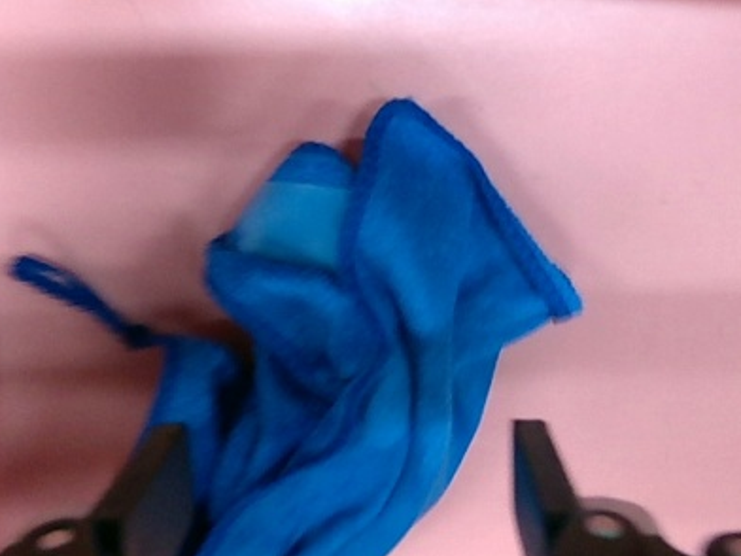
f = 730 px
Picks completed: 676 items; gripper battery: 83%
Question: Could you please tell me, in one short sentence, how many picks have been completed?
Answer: 676 items have been picked so far.

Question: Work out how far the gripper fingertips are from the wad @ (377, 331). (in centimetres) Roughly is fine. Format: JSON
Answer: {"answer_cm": 6}

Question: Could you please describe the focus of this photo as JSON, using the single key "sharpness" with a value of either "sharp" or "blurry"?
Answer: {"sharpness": "blurry"}

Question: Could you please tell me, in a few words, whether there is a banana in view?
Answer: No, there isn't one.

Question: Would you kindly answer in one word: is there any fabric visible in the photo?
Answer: Yes

